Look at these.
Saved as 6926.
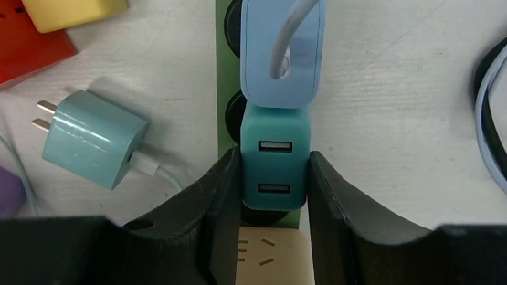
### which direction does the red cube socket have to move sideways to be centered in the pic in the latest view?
right

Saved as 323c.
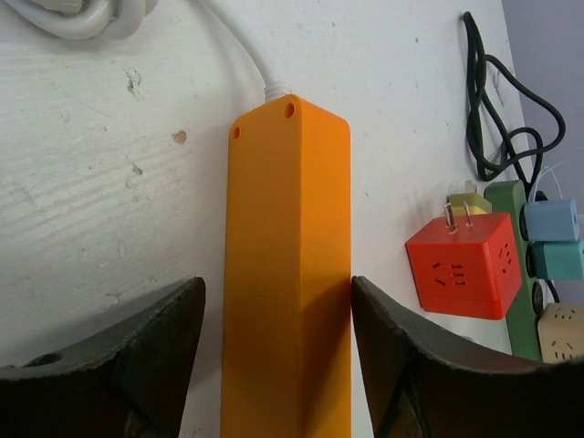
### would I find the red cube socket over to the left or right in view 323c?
right

